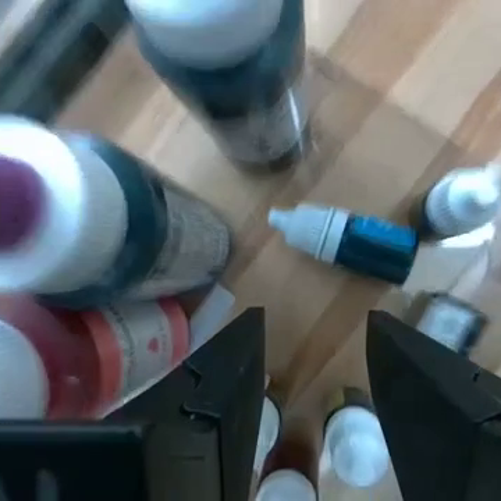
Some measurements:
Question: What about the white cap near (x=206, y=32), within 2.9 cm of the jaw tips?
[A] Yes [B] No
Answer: B

